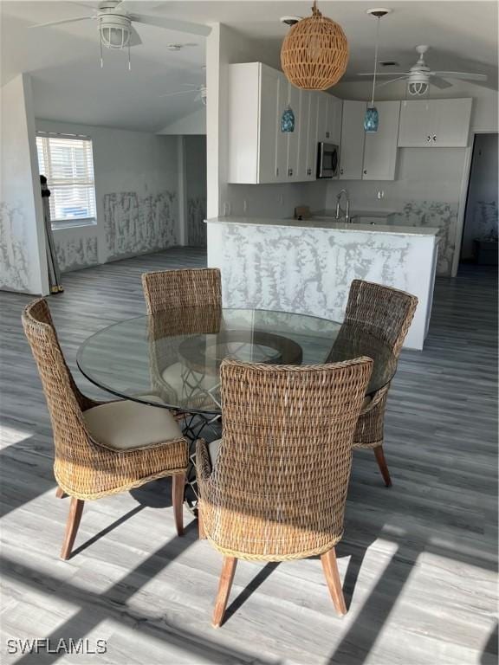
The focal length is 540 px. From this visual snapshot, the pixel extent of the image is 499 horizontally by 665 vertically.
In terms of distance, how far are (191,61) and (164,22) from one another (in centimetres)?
289

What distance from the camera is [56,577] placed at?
2.02 m

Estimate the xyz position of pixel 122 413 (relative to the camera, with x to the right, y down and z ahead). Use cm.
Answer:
(-54, 34, 227)

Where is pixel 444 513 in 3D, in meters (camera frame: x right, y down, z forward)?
(0.89, 0.82, 2.45)

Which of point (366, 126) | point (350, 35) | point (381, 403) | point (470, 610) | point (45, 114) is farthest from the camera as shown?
point (45, 114)

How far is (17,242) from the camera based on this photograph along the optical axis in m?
6.20

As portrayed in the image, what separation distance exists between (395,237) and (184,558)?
127 inches

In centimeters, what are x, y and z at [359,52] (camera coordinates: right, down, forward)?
(110, -282, 541)

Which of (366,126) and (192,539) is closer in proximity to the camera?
(192,539)

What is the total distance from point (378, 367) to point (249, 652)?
1.14m

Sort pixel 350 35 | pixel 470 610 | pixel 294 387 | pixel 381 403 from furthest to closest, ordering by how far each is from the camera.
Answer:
1. pixel 350 35
2. pixel 381 403
3. pixel 470 610
4. pixel 294 387

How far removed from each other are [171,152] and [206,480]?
29.7ft

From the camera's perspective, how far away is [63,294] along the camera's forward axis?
6426 mm

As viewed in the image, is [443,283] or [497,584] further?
[443,283]

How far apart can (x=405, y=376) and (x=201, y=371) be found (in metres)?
2.33

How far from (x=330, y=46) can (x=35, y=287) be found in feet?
15.7

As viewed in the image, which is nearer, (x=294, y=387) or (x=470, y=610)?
(x=294, y=387)

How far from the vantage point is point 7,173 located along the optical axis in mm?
5961

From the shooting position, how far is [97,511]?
2.42m

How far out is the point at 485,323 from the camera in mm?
5535

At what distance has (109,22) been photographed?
3.25 m

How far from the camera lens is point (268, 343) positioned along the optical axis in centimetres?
253

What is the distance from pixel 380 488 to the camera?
8.61ft
